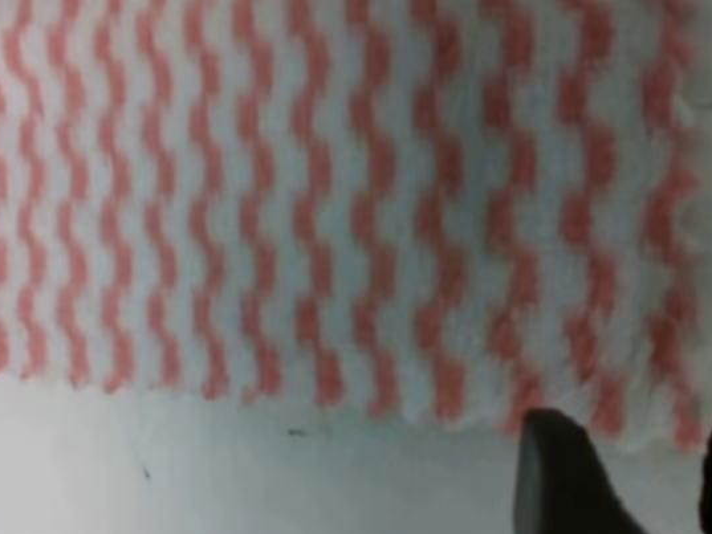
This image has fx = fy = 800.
the towel near (317, 182) depth estimate: 17.5 cm.
point (251, 239) depth estimate: 18.3 cm.
point (19, 153) depth estimate: 21.3 cm.
point (105, 353) depth estimate: 20.3 cm.
